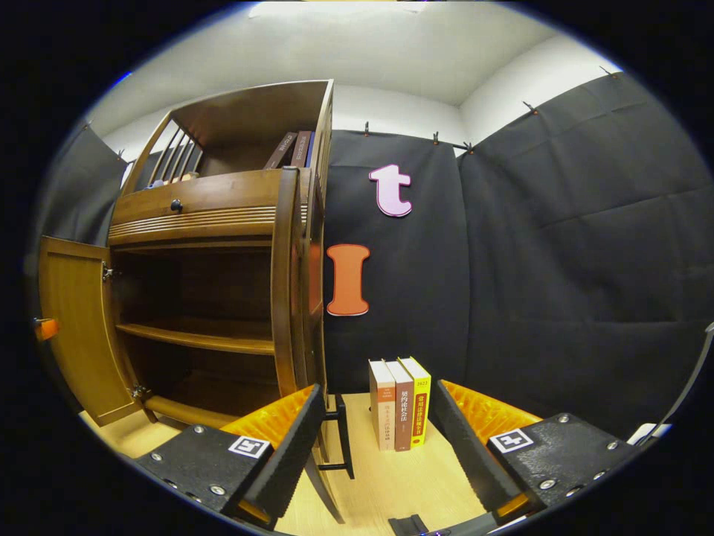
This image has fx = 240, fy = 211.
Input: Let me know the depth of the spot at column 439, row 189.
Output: ~42.9 inches
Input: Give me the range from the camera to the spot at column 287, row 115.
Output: ~26.8 inches
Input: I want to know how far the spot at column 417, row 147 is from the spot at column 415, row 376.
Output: ~48.6 inches
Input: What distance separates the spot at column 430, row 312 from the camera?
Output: ~40.0 inches
